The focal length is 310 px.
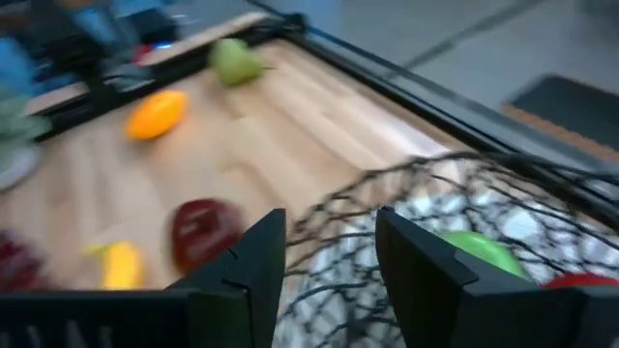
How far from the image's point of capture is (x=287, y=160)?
421mm

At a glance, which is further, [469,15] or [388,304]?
[469,15]

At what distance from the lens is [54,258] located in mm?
363

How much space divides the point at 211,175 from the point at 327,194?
161 millimetres

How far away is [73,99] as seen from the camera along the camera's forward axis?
1.909 ft

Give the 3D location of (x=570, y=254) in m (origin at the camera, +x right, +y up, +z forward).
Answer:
(0.203, -0.065, 0.241)

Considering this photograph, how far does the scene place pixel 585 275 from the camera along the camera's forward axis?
0.203 meters

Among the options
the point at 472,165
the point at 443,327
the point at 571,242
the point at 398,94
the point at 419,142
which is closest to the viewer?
the point at 443,327

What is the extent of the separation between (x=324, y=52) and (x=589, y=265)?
0.491 m

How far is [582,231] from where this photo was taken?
23.4cm

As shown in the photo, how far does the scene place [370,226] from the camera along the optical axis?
10.30 inches

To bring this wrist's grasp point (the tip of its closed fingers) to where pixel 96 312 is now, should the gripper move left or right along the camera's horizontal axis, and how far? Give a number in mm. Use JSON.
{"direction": "left", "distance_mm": 34}

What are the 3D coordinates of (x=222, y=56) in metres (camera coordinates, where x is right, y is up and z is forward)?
(-0.144, 0.194, 0.531)

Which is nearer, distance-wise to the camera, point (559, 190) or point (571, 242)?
point (571, 242)

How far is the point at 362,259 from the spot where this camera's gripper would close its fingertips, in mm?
169

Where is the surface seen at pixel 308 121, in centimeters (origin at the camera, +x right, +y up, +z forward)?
(0.0, 7.5, 47.2)

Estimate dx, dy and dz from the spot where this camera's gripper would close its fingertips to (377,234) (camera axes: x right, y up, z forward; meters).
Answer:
(0.012, -0.002, -0.009)

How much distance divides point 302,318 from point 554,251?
8.11 inches

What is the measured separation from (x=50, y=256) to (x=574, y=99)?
2115 millimetres

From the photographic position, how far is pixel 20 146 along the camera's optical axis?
450mm

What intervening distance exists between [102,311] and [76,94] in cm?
71.6

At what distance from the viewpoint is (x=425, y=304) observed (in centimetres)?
7.1

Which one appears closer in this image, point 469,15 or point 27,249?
point 27,249

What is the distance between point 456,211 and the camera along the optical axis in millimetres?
277

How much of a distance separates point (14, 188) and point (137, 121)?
0.206 m

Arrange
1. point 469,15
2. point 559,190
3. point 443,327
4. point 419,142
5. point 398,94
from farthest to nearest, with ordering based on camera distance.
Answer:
point 469,15
point 398,94
point 419,142
point 559,190
point 443,327

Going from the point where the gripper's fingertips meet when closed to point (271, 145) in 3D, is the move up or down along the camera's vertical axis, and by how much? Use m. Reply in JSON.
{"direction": "up", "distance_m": 0.055}
